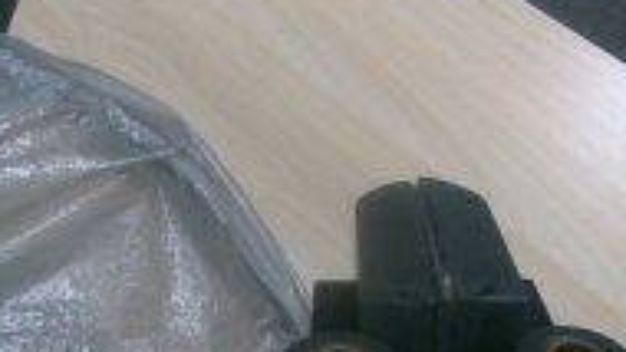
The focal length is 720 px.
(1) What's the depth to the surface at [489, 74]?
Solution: 33.9 cm
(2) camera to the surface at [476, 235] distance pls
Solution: 9.4 cm
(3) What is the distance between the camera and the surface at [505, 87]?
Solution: 33.5 cm
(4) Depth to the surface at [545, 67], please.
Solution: 34.4 cm
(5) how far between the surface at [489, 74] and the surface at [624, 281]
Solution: 11.5 cm
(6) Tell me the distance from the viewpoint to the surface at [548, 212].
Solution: 29.7 cm
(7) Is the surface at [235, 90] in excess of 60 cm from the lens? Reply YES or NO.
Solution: NO
